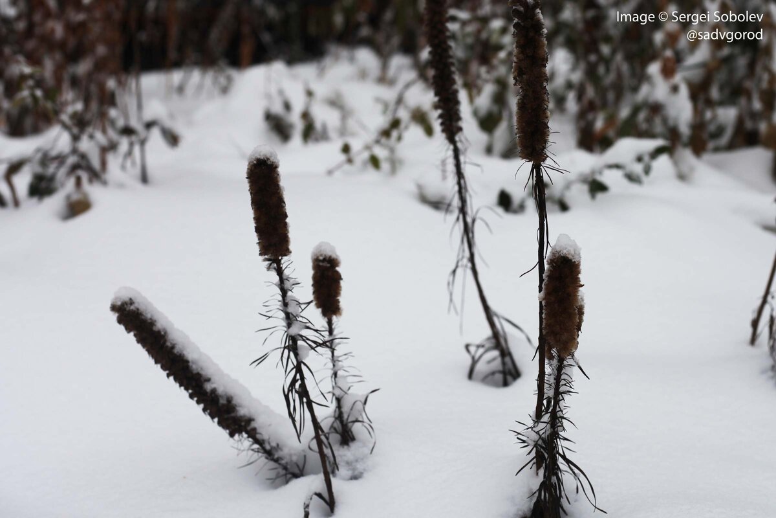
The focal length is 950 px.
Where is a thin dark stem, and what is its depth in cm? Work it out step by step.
Pixel: (540, 269)
Opposite edges: (540, 164), (540, 469)
Size in pixels = 469 - 164 = 305 px
Actual size ≈ 28.0 cm
Depth = focal length · actual size / size in pixels = 950 · 28.0 / 305 = 87.2 cm
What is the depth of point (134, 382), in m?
1.177
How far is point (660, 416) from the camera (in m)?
1.081
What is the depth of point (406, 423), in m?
1.081
